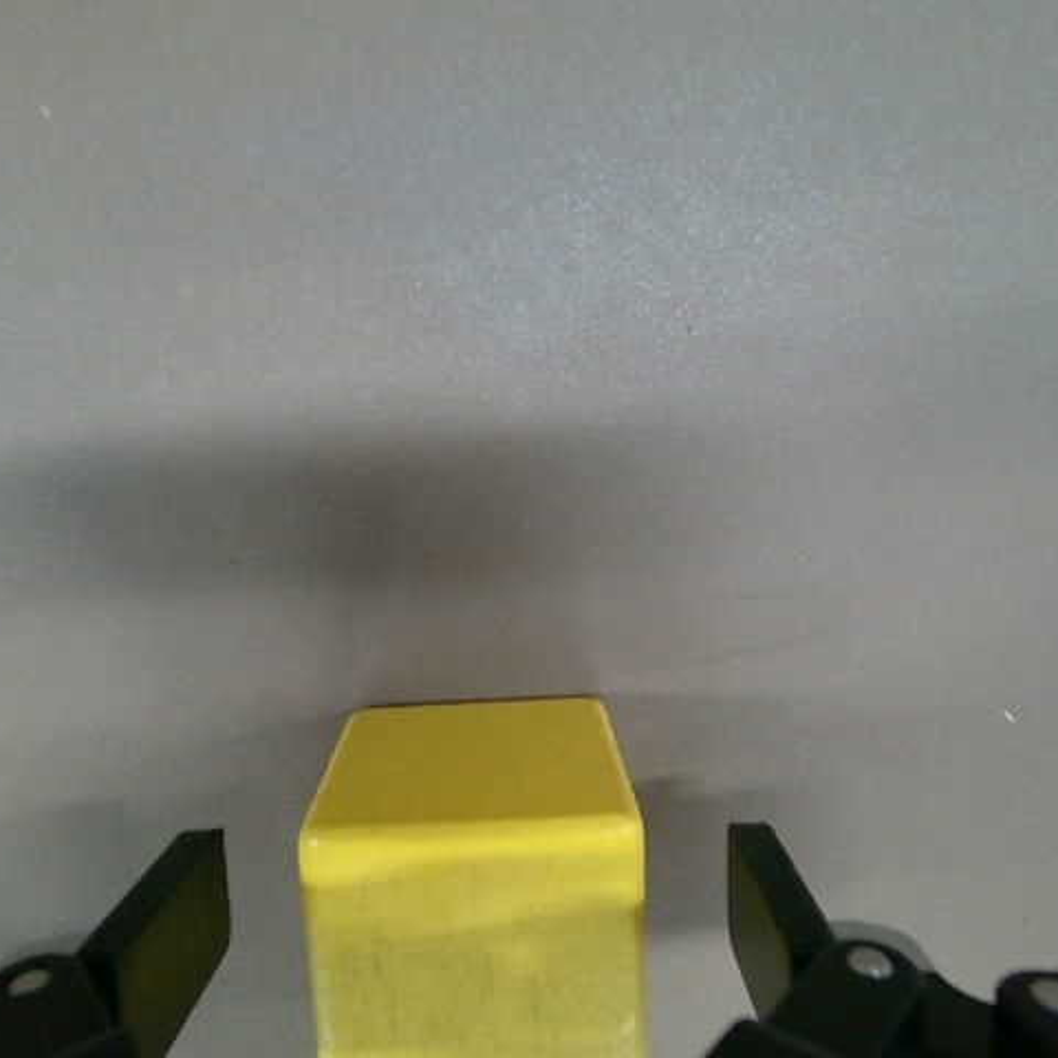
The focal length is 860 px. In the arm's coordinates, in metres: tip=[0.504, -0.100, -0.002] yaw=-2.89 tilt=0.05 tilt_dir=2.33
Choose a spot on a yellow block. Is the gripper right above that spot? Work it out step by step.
Yellow block: pixel (472, 858)
Where the gripper would land: (478, 842)
Offset right in the picture: about 0.001 m
Offset up in the picture: about 0.020 m
Picture right, in the arm's axes = (cos(yaw), sin(yaw)) = (cos(-2.89), sin(-2.89)) = (-0.969, -0.249)
Picture up, in the arm's axes = (-sin(yaw), cos(yaw)) = (0.249, -0.969)
Move = offset right * picture right + offset up * picture up = 0.001 * (-0.969, -0.249) + 0.020 * (0.249, -0.969) = (0.004, -0.020) m
Goal = tip + move = (0.504, -0.100) + (0.004, -0.020) = (0.508, -0.120) m
Distance to move = sqrt(0.004^2 + (-0.020)^2) = 0.02040 m
Lined up (within 0.02 m)? 0.02040 >= 0.02, so no
